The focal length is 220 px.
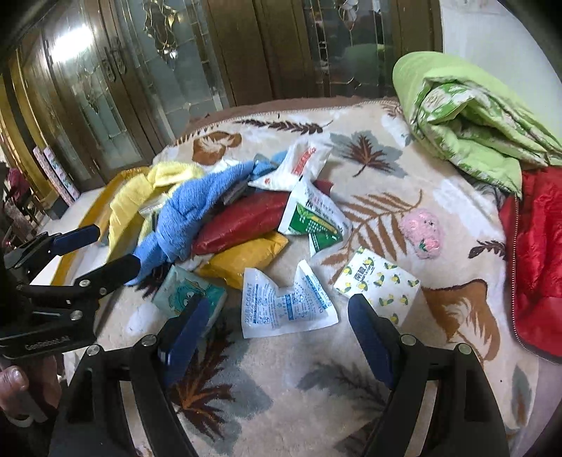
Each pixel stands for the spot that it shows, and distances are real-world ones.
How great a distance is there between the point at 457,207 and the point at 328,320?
8.97 inches

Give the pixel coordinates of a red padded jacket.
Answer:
(537, 246)

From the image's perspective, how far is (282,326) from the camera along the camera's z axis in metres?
0.186

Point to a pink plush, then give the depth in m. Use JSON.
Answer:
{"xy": [422, 229], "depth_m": 0.192}

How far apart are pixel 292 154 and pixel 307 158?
2.4 centimetres

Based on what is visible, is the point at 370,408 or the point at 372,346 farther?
the point at 370,408

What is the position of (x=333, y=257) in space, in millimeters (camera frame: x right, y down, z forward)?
(57, 20, 221)

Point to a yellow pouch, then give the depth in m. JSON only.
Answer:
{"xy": [246, 257], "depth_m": 0.208}

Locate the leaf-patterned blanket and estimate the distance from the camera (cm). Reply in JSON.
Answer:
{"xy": [281, 380], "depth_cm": 15.5}

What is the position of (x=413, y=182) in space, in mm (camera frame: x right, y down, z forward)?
(195, -80, 260)

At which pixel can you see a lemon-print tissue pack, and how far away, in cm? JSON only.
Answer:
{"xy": [376, 285], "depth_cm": 17.0}

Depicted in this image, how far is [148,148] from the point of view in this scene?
1.154 meters

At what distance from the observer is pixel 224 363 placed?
17.0 cm

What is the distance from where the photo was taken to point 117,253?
0.749 feet

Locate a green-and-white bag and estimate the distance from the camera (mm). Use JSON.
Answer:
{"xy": [309, 218], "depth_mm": 202}

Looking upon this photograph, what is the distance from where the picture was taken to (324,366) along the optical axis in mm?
158

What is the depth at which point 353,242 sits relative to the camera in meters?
0.226

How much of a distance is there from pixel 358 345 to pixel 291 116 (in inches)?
18.84

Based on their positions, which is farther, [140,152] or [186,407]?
[140,152]

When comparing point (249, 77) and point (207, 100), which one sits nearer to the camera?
point (249, 77)

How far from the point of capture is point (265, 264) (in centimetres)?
21.5

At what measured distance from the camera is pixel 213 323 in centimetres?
19.7

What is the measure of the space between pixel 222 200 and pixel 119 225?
0.591 feet
